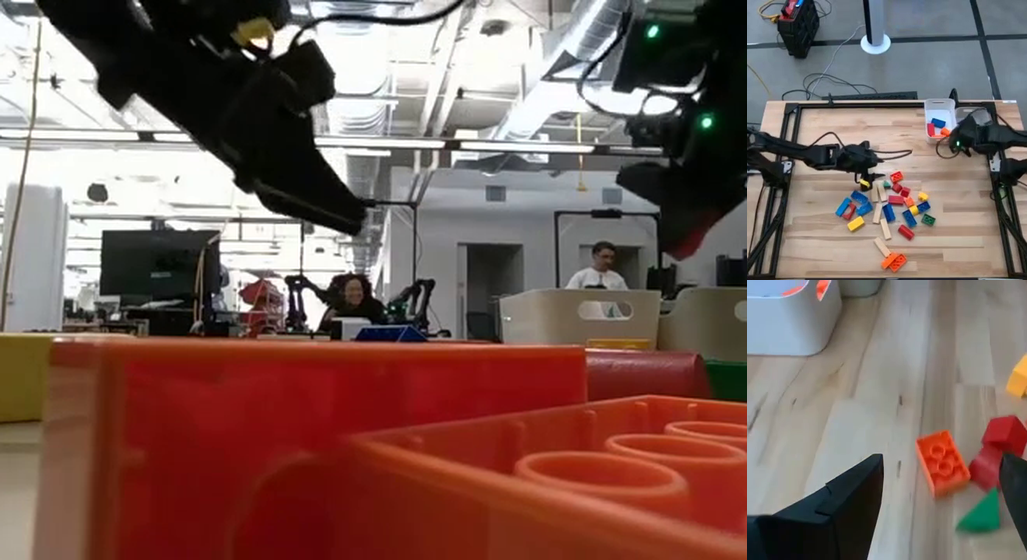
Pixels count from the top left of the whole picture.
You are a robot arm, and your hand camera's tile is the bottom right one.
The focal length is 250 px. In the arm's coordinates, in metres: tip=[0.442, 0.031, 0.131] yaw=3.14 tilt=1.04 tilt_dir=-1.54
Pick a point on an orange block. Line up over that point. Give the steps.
Orange block: pixel (943, 460)
Where the gripper would land: (939, 538)
Offset right in the picture ≈ 0.006 m
Offset up in the picture ≈ 0.054 m
Picture right, in the arm's axes = (cos(yaw), sin(yaw)) = (cos(3.14), sin(3.14)) = (-1.000, 0.002)
Picture up, in the arm's axes = (-sin(yaw), cos(yaw)) = (-0.002, -1.000)
Move = offset right · picture right + offset up · picture up = 0.006 · (-1.000, 0.002) + 0.054 · (-0.002, -1.000) = (-0.006, -0.054) m
New position = tip + move = (0.442, 0.031) + (-0.006, -0.054) = (0.436, -0.023) m
Length of the move = √((-0.006)² + (-0.054)²) = 0.054 m
Lined up to begin with (within 0.02 m)? 0.054 ≥ 0.02, so no
